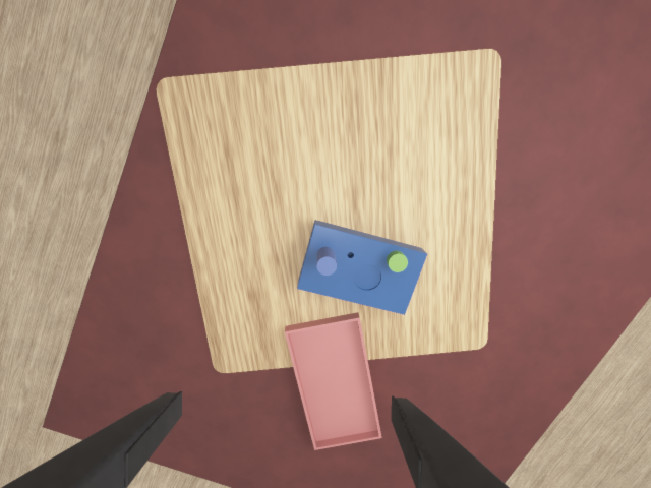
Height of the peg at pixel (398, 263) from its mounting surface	13 millimeters
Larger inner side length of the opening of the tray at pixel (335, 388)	200 millimeters
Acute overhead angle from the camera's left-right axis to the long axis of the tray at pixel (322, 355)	79 degrees
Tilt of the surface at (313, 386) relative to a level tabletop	0 degrees
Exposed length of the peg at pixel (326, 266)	39 millimeters
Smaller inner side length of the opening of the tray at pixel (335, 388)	97 millimeters
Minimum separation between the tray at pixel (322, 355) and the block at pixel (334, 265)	24 millimeters
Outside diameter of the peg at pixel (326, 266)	23 millimeters
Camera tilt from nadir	16 degrees
